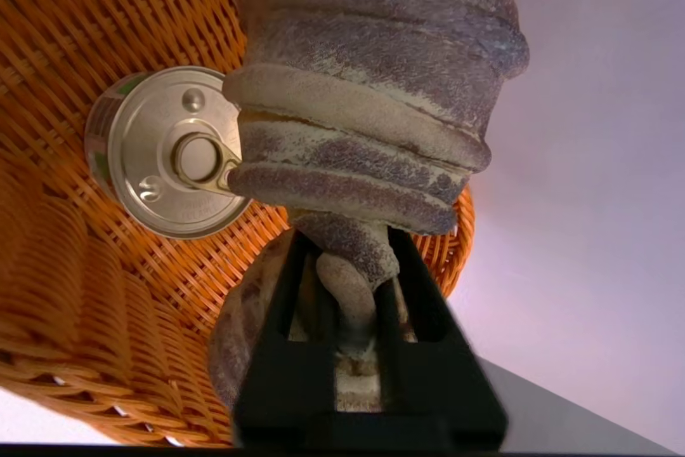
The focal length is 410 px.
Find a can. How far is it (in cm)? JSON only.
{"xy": [161, 134], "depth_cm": 15.0}
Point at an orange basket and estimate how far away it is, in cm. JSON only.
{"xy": [62, 302], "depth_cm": 12.4}
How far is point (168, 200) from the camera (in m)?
0.16
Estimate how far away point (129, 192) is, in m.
0.15
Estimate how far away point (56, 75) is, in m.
0.16
